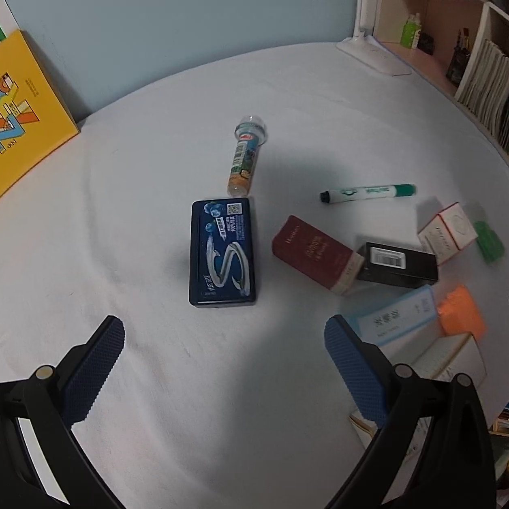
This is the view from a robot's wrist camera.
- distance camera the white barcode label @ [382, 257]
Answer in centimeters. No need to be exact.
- 16 centimeters.
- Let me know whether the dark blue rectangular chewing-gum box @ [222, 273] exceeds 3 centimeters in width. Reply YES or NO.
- YES
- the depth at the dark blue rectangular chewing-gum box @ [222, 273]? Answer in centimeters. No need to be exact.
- Somewhere near 18 centimeters.
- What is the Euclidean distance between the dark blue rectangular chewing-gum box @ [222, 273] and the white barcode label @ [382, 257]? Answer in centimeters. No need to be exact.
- It comes to 12 centimeters.
